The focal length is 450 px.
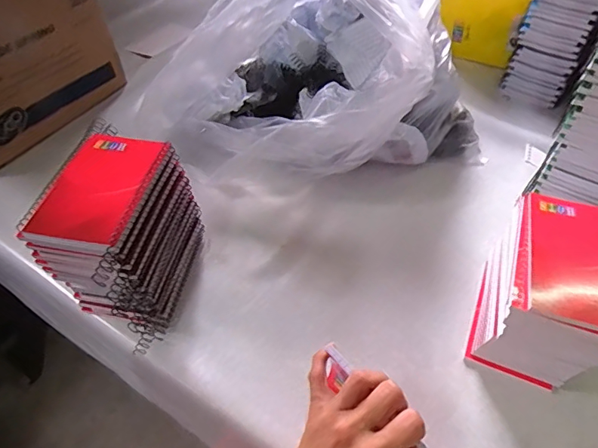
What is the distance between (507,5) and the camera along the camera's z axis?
2.323 feet

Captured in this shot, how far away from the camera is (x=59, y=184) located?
1.310 ft

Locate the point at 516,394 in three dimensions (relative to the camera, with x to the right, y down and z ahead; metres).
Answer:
(0.203, 0.159, 0.419)

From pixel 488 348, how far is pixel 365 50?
0.399m

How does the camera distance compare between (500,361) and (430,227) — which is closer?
(500,361)

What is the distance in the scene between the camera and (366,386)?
341mm

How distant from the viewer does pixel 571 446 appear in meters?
0.388

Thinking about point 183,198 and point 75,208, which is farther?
point 183,198

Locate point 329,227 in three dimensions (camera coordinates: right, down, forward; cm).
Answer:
(3.8, 0.4, 56.2)

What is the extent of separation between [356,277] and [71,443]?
1.022m

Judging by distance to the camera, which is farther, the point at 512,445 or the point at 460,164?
the point at 460,164

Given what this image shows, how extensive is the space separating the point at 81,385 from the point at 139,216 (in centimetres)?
103.1

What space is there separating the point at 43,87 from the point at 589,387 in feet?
2.522

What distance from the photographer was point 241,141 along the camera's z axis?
21.72 inches

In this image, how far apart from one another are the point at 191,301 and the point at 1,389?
3.329ft

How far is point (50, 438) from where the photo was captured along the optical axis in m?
1.145

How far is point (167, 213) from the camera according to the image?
0.425 meters

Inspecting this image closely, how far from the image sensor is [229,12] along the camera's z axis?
554mm

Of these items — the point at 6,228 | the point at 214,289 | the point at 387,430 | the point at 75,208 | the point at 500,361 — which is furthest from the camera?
the point at 6,228

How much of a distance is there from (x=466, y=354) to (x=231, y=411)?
234 mm

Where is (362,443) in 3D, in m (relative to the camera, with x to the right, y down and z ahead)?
(0.045, 0.156, 0.319)

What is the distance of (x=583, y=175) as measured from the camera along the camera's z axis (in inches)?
18.76

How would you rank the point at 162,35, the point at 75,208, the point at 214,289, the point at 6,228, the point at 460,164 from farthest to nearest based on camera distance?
the point at 162,35
the point at 6,228
the point at 460,164
the point at 214,289
the point at 75,208
